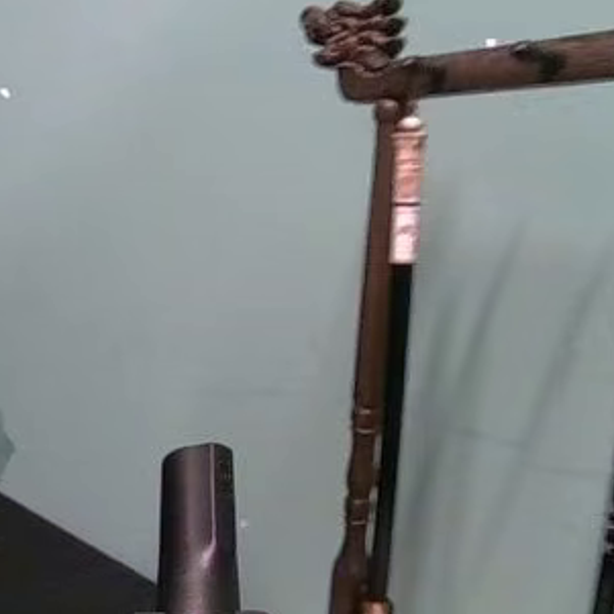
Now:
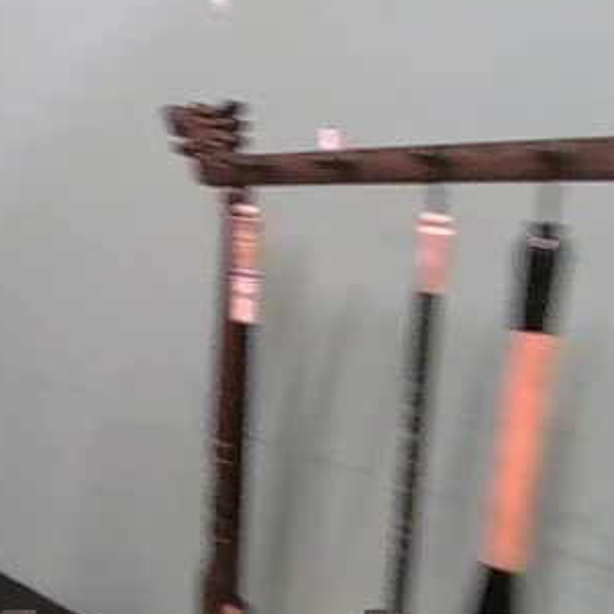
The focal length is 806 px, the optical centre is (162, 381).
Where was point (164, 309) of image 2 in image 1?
[278, 259]
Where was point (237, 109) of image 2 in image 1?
[393, 5]
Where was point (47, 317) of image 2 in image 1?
[144, 271]
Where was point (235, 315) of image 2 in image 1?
[395, 254]
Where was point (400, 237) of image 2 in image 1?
[580, 165]
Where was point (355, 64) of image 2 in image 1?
out of view
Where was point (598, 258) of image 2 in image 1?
out of view
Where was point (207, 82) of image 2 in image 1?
out of view
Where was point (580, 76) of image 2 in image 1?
out of view
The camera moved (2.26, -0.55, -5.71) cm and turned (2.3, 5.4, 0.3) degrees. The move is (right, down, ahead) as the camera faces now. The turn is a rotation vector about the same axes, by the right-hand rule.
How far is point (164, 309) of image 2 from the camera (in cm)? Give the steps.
Same point in image 1: (278, 259)
Lens distortion: small
Without the rotation = (278, 259) rotated by (-2.3, -5.4, -0.3) degrees = (200, 292)
Disparity in x = 200 - 164 = 36 px
Pixels from centre = 200 - 162 = 38 px
Depth = (focal length * move right - pixels from centre * move ahead) / disparity = (806 * 2.26 - 38 * (-5.71)) / 36 = (1821.56 - (-216.98)) / 36 = 2038.54 / 36 = 56.6 cm
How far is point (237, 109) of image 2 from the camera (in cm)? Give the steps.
Same point in image 1: (393, 5)
Lens distortion: small
Without the rotation = (393, 5) rotated by (-2.3, -5.4, -0.3) degrees = (308, 50)
Disparity in x = 308 - 237 = 71 px
Pixels from centre = 308 - 162 = 146 px
Depth = (focal length * move right - pixels from centre * move ahead) / disparity = (806 * 2.26 - 146 * (-5.71)) / 71 = (1821.56 - (-833.66)) / 71 = 2655.22 / 71 = 37.4 cm
